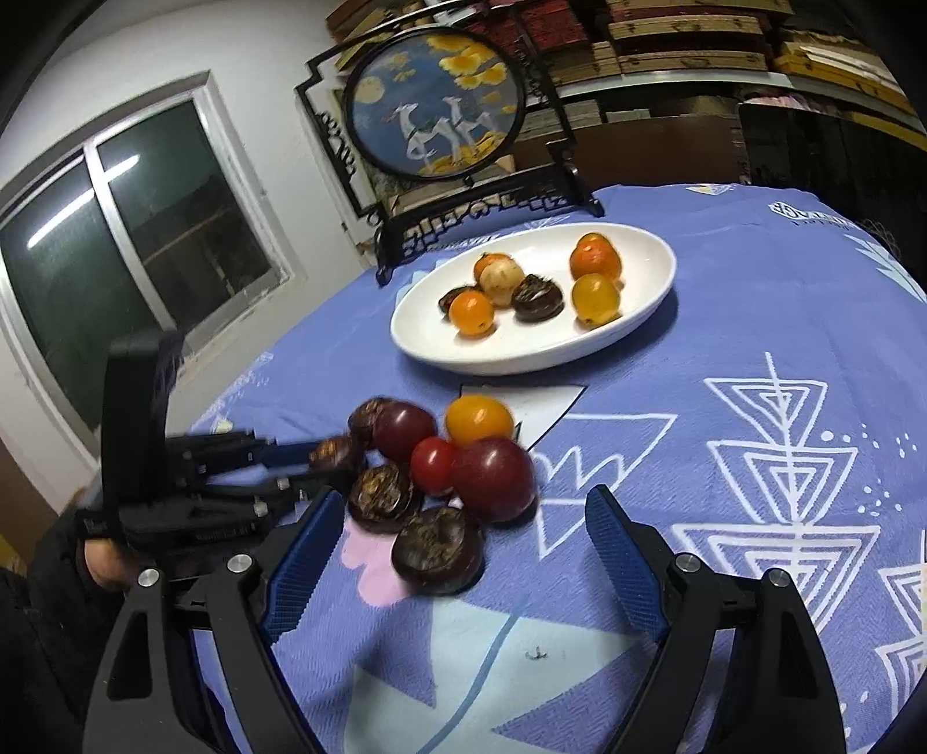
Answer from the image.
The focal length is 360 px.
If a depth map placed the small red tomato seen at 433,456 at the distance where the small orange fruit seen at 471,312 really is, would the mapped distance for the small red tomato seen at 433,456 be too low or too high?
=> Too high.
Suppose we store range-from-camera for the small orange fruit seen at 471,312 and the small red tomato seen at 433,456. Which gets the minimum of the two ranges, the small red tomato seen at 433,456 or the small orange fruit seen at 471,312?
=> The small red tomato.
